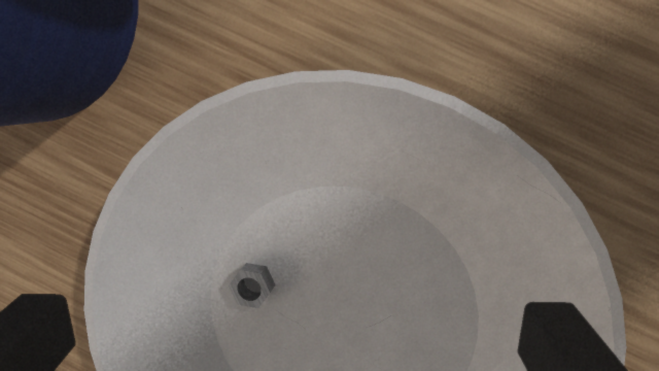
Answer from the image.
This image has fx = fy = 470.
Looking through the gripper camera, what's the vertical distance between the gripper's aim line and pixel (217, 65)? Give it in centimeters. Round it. Jog 5 cm up.
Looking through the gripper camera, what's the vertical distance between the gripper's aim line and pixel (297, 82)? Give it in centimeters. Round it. Jog 5 cm up.
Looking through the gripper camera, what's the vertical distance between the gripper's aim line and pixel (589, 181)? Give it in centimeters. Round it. Jog 2 cm up.
